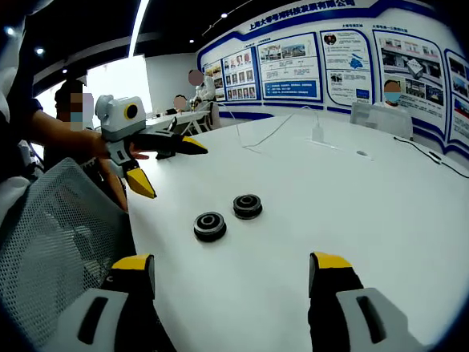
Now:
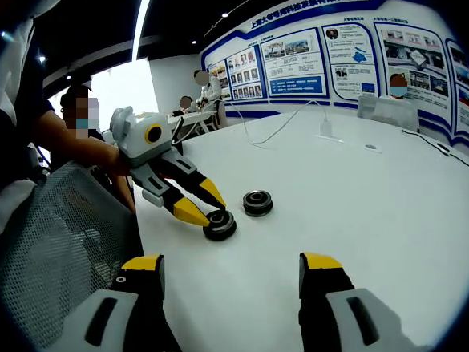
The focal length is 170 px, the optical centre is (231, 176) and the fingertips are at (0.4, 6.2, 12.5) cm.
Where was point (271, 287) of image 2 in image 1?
[261, 288]
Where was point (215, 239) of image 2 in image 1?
[205, 240]
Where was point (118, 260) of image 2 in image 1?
[108, 259]
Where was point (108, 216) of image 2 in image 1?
[101, 214]
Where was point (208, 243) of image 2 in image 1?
[199, 244]
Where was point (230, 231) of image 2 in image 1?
[220, 233]
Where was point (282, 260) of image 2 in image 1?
[273, 263]
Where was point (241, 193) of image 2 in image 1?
[231, 196]
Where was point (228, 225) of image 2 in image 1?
[218, 227]
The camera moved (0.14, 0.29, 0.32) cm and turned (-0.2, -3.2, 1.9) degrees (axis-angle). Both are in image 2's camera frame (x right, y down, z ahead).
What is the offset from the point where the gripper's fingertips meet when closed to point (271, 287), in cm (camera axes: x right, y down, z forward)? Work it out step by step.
Match in image 1: (261, 288)
Lens distortion: too large to triangulate
Estimated depth ≈ 13.5 cm
Right of the camera ≈ 3.8 cm
Down from the camera ≈ 10.7 cm
Offset = (right, down, depth) - fingertips = (3.8, 10.7, 13.5) - (0.4, 6.2, 12.5) = (3.4, 4.5, 1.0) cm
Between the fingers? no
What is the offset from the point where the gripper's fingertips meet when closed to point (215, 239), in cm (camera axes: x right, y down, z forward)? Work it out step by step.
Match in image 1: (205, 240)
Lens distortion: small
With the camera's turn undone = (205, 240) rotated by (0.2, 3.2, -1.9) degrees = (217, 240)
Shift in x = 217 - 215 = 2 px, too small to triangulate
Estimated depth ≈ 20.3 cm
Right of the camera ≈ -2.1 cm
Down from the camera ≈ 7.9 cm
Offset = (right, down, depth) - fingertips = (-2.1, 7.9, 20.3) - (0.4, 6.2, 12.5) = (-2.5, 1.7, 7.8) cm
Between the fingers? no
